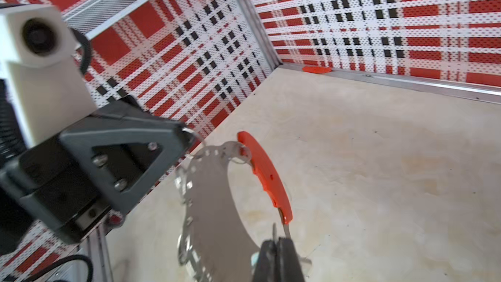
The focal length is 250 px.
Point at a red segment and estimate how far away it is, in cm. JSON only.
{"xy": [109, 46], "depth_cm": 63.6}
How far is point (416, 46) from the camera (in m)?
0.552
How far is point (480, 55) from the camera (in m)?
0.478
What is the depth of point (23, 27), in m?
0.145
